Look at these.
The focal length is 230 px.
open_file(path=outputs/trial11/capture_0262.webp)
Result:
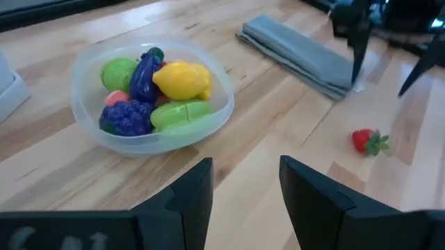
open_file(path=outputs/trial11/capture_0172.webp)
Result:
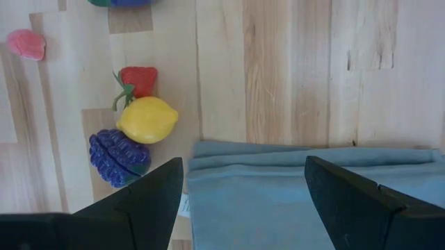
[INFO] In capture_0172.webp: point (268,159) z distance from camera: 22 centimetres
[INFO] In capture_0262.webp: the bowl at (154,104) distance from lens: 26 centimetres
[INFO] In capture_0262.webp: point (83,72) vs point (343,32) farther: point (343,32)
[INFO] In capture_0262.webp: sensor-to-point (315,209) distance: 7 centimetres
